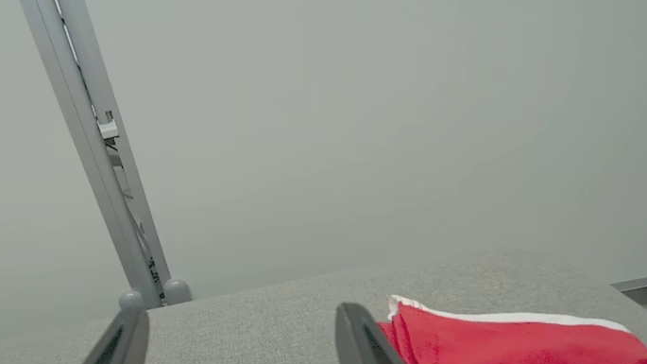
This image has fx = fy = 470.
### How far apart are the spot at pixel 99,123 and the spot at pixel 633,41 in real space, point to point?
Around 703 millimeters

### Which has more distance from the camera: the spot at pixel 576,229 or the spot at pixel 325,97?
The spot at pixel 576,229

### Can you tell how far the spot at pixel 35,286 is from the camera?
Around 617 millimeters

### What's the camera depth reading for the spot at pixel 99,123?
Around 587 millimeters

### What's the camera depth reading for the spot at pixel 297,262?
Around 717 millimeters

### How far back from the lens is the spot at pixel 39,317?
Around 633 millimeters

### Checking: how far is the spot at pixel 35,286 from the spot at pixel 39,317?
Around 56 millimeters

